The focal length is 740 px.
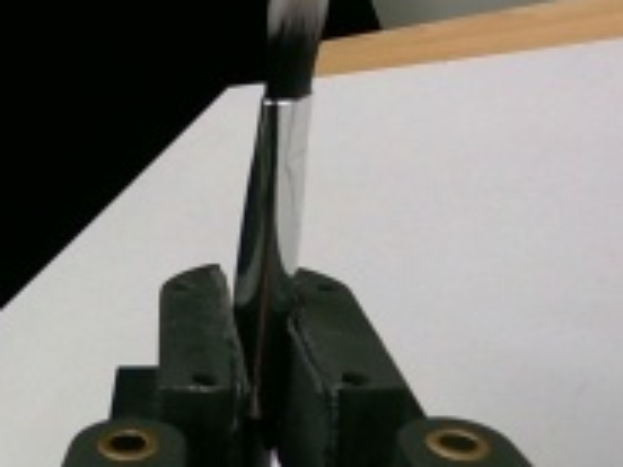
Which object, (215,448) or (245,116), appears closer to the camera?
(215,448)

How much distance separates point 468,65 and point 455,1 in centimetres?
130.5

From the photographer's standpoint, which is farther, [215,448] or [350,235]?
[350,235]

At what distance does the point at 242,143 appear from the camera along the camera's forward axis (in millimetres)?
519

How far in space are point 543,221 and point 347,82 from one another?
0.232 m

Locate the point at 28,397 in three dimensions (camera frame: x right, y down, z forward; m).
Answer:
(-0.154, 0.089, 0.378)

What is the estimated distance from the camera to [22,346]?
16.80 inches

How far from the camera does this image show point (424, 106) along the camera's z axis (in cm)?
44.5

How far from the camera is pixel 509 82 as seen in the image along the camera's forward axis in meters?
0.426

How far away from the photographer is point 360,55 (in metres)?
0.599

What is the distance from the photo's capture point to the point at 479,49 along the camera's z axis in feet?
1.698

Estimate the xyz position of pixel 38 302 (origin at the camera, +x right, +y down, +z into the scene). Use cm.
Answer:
(-18.0, 4.5, 46.3)

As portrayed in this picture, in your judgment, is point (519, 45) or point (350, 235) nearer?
point (350, 235)

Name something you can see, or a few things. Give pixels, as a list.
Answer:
- silver ferrule [279, 174]
- pale tuft [303, 5]

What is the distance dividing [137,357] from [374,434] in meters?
0.307

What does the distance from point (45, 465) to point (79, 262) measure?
185 mm

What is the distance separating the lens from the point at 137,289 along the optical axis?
1.384 feet

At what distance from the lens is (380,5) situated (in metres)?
1.788
